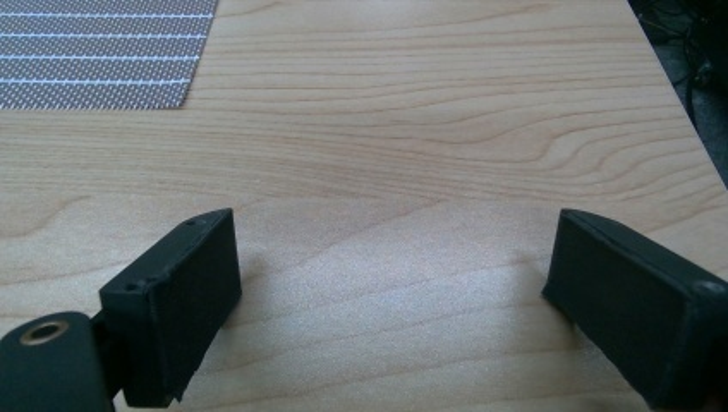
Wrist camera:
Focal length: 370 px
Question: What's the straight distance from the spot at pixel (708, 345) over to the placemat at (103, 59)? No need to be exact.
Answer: 0.19 metres

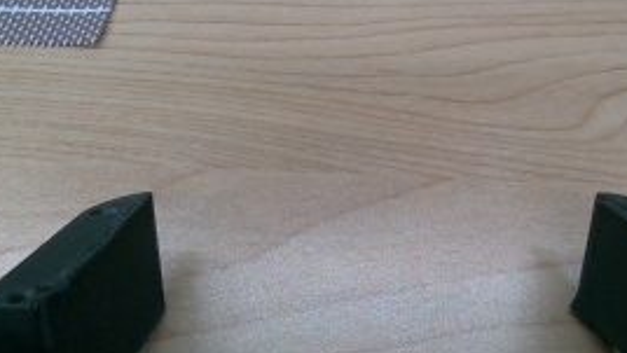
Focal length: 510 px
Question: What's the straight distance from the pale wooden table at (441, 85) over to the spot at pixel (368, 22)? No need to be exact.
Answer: 0.03 metres

